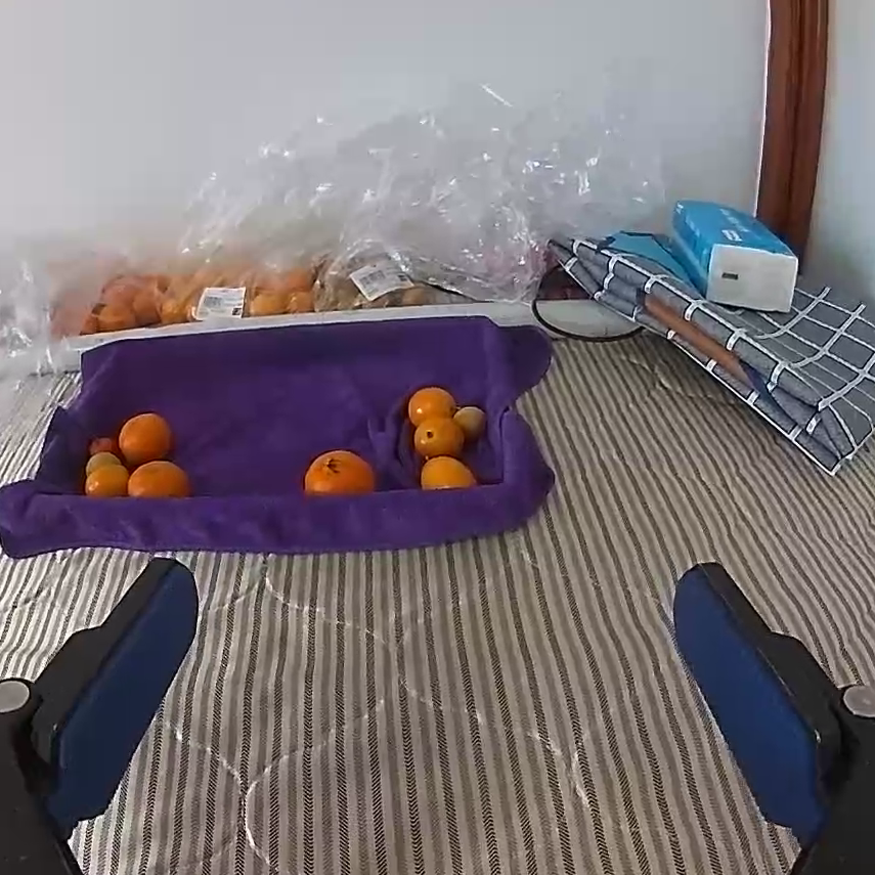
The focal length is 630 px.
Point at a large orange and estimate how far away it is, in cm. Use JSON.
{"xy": [341, 471], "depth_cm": 37.1}
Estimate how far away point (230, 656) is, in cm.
30.6
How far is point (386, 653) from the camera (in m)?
0.307
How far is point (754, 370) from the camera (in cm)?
42.2
